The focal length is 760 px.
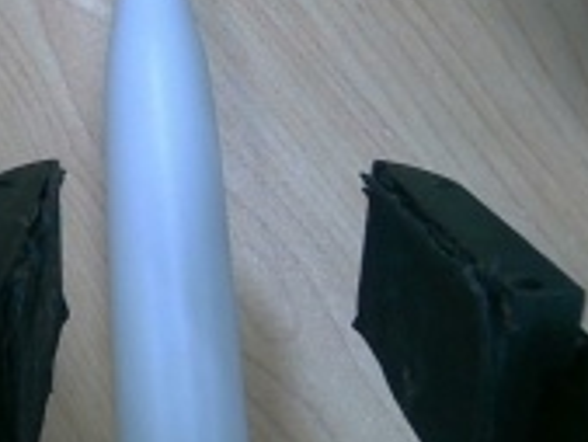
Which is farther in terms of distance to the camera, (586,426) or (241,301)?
(241,301)

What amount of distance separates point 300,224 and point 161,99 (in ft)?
0.14

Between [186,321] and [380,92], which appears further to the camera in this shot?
[380,92]

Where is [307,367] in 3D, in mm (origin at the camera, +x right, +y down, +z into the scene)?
(2, 31, 166)

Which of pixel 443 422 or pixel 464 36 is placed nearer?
pixel 443 422

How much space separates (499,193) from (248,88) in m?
0.06

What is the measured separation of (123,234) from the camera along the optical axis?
0.15 m

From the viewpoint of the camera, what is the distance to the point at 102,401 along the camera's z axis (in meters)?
0.16

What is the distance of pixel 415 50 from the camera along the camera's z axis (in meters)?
0.18

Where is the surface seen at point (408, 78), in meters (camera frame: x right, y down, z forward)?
(0.026, -0.033, 0.182)

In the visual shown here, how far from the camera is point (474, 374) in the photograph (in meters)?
0.08

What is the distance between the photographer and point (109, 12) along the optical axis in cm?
17.6

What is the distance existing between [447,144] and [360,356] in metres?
0.05

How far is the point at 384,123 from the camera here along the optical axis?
179mm

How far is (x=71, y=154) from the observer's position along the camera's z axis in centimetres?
16.8

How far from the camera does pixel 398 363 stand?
0.09m

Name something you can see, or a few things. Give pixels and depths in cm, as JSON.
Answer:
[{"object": "handle", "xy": [161, 186], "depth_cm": 15.2}]

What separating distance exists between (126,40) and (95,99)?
0.02 meters
